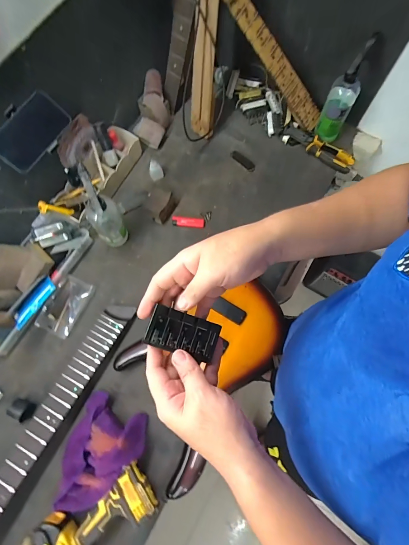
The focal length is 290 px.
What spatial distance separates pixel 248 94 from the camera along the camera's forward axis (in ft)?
2.767

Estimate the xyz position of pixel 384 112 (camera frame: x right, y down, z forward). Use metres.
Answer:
(0.463, -0.410, 0.748)

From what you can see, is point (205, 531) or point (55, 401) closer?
point (55, 401)

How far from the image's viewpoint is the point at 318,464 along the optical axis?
0.321m

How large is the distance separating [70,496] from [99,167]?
0.750 metres

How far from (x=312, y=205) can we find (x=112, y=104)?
656 millimetres

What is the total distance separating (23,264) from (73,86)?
437 mm

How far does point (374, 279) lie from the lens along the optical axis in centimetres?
27.0

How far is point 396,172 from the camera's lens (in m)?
0.386

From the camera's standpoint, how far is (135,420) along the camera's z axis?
598 mm

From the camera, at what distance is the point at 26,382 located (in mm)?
665

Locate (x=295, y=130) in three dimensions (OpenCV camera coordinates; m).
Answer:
(0.251, -0.393, 0.807)

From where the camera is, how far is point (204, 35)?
608 millimetres

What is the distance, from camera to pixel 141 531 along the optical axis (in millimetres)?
605

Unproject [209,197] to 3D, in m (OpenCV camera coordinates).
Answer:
(0.014, -0.203, 0.787)

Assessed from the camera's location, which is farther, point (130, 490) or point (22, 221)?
point (22, 221)

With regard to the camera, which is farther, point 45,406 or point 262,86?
point 262,86

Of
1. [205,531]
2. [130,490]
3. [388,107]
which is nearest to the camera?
[130,490]

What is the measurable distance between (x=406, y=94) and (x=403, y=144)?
140 mm

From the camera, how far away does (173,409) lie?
1.014 ft

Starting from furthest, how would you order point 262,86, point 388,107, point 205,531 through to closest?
point 205,531, point 262,86, point 388,107

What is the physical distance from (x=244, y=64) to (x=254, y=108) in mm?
113

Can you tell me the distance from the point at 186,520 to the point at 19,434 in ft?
3.459
